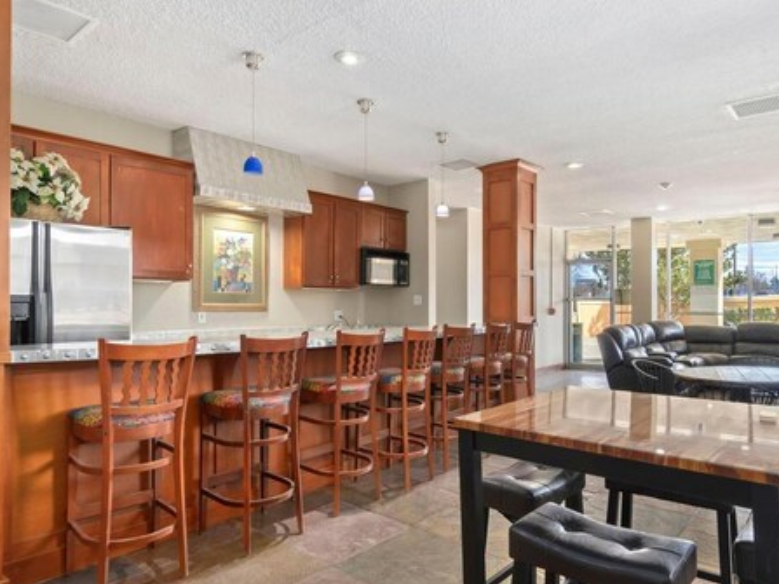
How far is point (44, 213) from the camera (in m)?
3.561
